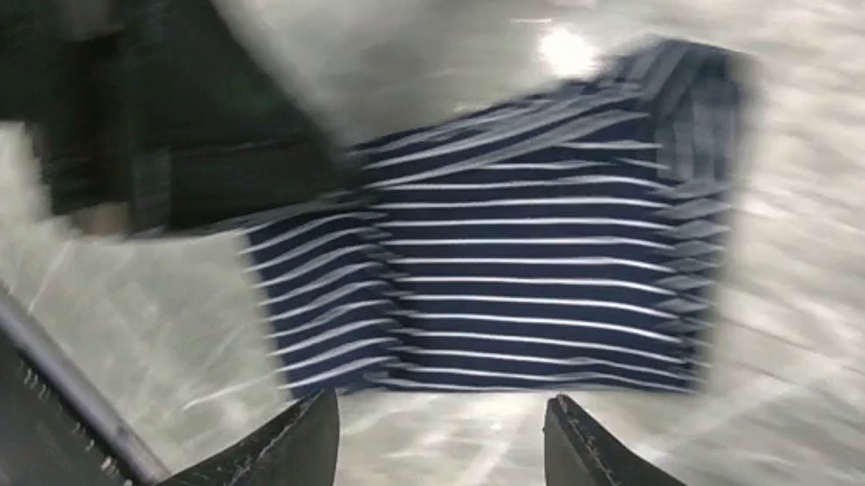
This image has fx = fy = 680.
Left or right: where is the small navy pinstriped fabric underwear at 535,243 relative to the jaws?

That's right.

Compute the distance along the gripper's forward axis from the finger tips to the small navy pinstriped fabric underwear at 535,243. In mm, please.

87 millimeters in the pointing direction.

